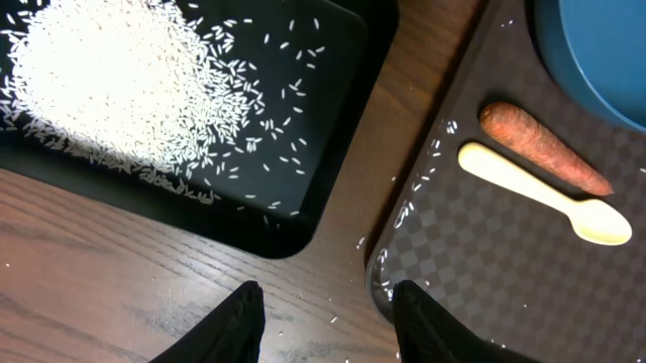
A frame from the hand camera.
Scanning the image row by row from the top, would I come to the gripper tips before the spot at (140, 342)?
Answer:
Yes.
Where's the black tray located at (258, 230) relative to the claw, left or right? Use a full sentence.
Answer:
Relative to the end effector, the black tray located at (258, 230) falls on the left.
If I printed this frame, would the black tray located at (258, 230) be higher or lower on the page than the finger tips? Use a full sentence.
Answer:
In the frame, the black tray located at (258, 230) appears higher than the finger tips.
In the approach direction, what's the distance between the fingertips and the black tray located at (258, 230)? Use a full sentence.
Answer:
Looking down the gripper's axis, the fingertips are behind the black tray located at (258, 230) by 12.7 cm.
